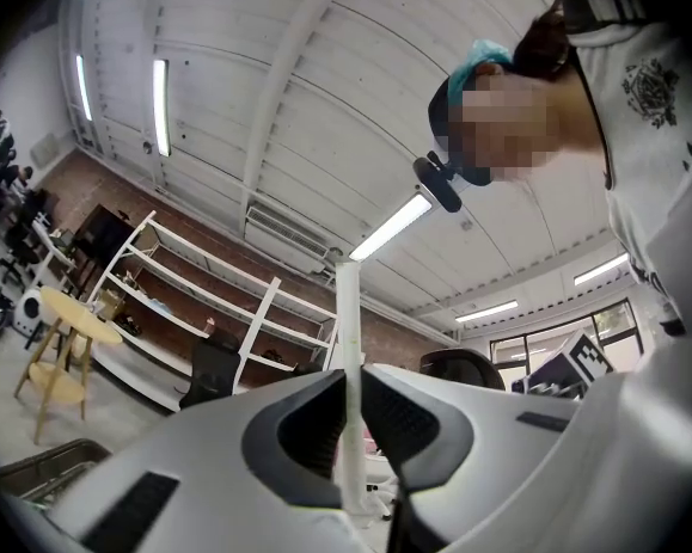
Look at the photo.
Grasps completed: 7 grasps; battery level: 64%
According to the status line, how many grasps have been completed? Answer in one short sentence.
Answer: 7 grasps have been completed.
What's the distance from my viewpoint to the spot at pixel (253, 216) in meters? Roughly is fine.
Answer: 2.1
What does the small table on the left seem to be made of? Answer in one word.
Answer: Wood
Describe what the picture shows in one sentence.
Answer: A wide-angle view looks past a gripper's jaws at a slim white upright object, with a person in a cap leaning in on the right and white shelves, a wooden table and ceiling lights in the room behind.
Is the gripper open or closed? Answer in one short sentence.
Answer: The gripper is nearly closed, with its tips on either side of a slim white object.
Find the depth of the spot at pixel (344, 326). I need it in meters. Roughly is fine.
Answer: 0.1
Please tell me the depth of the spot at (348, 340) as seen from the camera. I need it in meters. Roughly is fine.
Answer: 0.1
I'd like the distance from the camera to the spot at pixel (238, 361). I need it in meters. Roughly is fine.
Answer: 1.3
